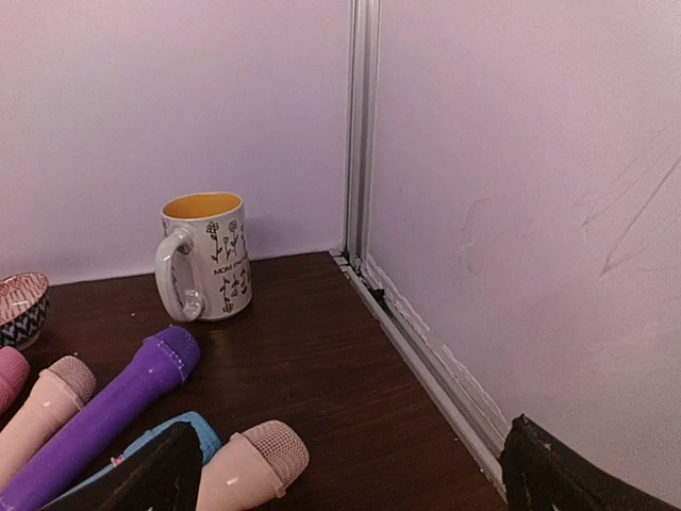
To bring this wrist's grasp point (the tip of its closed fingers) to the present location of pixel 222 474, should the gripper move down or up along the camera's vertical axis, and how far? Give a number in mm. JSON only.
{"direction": "down", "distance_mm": 73}

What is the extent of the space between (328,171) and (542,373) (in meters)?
0.388

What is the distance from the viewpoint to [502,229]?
27.9 centimetres

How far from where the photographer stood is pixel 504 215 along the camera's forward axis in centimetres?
27.5

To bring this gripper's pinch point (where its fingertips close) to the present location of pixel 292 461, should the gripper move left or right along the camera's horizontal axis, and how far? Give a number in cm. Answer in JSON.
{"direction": "left", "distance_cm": 3.4}

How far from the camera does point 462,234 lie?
1.096 feet

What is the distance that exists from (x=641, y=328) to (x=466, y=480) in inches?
6.07

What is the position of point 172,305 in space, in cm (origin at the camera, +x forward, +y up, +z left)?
(29.8, -4.7, 15.5)

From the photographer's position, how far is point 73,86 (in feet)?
1.121

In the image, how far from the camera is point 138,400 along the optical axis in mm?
229

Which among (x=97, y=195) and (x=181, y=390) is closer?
(x=181, y=390)

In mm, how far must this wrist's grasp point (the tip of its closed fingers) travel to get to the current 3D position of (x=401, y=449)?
175

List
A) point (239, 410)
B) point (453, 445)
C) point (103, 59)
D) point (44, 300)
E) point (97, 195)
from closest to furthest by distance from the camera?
point (453, 445) → point (239, 410) → point (44, 300) → point (103, 59) → point (97, 195)

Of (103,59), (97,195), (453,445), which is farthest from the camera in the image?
(97,195)

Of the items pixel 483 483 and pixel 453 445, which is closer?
pixel 483 483

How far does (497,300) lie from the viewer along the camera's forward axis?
0.966 ft

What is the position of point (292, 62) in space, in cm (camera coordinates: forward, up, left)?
(43.3, 25.4, 7.1)

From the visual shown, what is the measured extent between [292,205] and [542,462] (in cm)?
48.2

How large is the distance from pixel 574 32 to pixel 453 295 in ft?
0.875

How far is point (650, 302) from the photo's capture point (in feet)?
0.514

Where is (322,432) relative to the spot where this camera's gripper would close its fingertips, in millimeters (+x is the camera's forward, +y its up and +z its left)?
(158, -81, 19)

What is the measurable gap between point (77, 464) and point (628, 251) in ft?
1.256

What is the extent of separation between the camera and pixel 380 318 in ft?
1.336

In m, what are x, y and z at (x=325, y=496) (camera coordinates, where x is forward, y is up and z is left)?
(0.200, -0.160, 0.014)

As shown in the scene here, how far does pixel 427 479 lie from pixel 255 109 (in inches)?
17.87

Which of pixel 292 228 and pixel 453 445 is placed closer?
pixel 453 445

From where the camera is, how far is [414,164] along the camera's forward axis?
0.399 m
